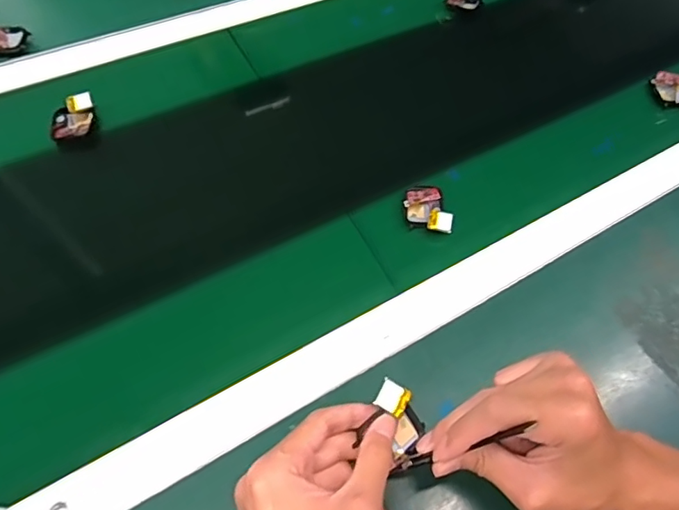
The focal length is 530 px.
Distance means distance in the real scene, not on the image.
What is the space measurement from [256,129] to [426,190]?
1.579 ft

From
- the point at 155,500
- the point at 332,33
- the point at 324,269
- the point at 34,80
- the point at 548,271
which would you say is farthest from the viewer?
the point at 332,33

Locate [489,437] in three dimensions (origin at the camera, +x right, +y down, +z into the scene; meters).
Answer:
(0.086, 0.101, 0.294)

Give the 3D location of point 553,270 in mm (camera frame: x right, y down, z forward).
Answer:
(188, 13, 436)

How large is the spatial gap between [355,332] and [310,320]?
0.054 metres

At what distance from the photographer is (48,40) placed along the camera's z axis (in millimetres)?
649

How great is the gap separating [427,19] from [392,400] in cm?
51.2

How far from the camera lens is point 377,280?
470mm

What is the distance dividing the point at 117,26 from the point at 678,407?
0.722 meters

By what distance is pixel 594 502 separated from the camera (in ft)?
1.006

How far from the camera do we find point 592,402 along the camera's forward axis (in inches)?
11.33

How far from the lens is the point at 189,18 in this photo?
66.4 cm

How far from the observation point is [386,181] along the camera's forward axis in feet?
2.924

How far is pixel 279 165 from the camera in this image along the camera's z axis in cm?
91.9

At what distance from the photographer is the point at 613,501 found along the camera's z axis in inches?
12.11

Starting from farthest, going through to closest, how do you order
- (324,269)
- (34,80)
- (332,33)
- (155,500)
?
1. (332,33)
2. (34,80)
3. (324,269)
4. (155,500)

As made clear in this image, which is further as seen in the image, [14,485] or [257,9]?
[257,9]

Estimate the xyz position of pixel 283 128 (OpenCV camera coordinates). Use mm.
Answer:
(-88, -215, 896)

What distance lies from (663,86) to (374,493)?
53.7cm

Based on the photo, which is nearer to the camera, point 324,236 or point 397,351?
point 397,351

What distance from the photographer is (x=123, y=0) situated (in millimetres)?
681

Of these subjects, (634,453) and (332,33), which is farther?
(332,33)

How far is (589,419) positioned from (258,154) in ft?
2.409
